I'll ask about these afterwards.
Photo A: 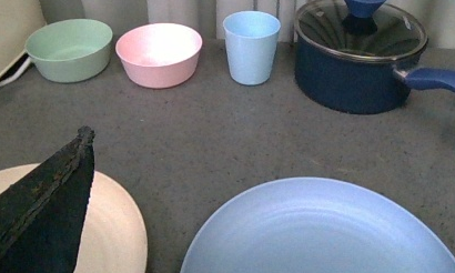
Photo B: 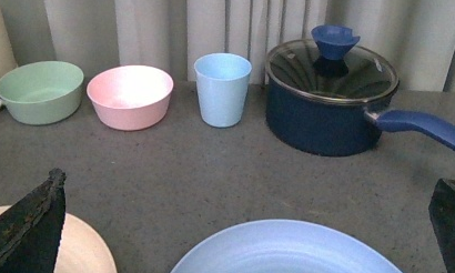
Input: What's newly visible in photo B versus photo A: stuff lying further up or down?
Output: up
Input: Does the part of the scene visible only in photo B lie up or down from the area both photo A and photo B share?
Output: up
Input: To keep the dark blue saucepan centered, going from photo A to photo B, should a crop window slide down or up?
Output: down
